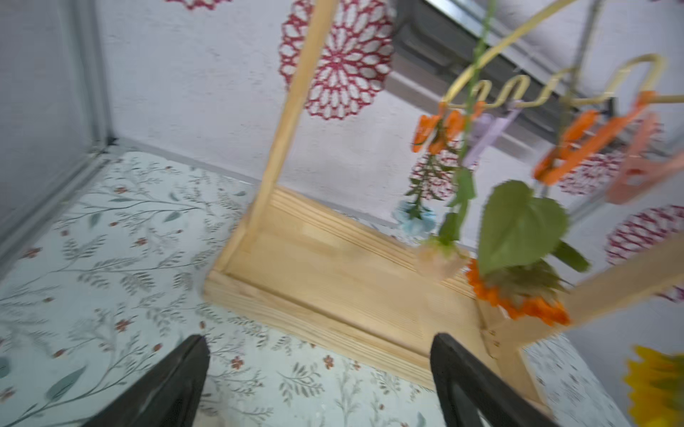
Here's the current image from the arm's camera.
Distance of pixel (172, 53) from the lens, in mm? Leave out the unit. 396
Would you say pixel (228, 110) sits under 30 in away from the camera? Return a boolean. True
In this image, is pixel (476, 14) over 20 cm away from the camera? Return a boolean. True
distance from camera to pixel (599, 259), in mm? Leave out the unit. 661
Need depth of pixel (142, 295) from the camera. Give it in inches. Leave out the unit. 11.8
